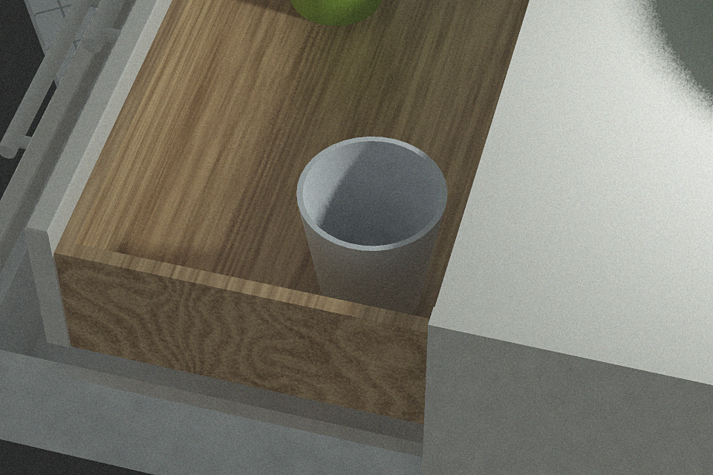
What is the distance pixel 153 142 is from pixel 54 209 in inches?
4.59

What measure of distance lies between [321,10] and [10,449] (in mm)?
1183

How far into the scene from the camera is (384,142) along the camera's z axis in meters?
1.00

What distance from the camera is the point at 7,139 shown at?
1.18 m

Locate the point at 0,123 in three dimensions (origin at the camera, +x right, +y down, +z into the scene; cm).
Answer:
(-44.5, -14.2, 252.9)

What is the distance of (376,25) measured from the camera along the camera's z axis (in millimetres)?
1163

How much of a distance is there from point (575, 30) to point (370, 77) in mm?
158

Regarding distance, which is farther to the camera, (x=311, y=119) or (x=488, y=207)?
(x=311, y=119)

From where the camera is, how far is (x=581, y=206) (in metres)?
0.94

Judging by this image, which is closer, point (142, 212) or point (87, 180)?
point (87, 180)

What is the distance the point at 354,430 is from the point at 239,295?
0.379ft

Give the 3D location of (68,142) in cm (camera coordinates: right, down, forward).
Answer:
(-14.0, -4.6, 98.6)

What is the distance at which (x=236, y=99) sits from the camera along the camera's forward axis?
112.6 centimetres

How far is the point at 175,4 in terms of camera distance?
1.07 metres

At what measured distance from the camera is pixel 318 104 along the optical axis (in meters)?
1.12

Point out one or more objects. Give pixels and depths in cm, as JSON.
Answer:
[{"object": "cup", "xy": [372, 212], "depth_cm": 103.4}]

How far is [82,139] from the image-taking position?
987 millimetres

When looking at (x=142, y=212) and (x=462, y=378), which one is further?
(x=142, y=212)
